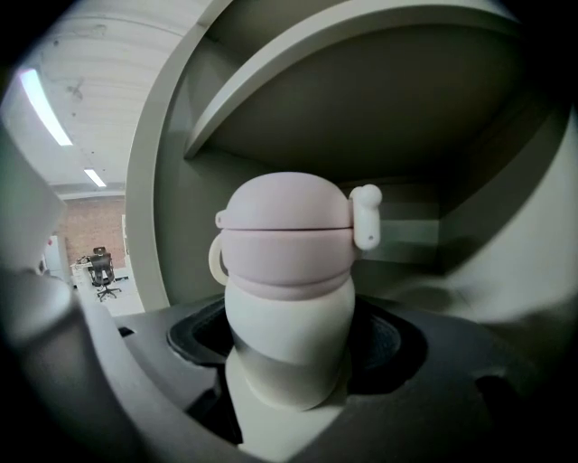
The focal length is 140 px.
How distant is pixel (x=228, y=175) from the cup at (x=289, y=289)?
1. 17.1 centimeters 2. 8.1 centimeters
1
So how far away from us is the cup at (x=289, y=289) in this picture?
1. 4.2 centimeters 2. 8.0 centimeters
1
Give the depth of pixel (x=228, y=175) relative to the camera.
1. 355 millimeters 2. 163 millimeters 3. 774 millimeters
2
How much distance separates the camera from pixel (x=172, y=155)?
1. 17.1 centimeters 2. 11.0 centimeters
2
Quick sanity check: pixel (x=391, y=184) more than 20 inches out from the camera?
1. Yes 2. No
2
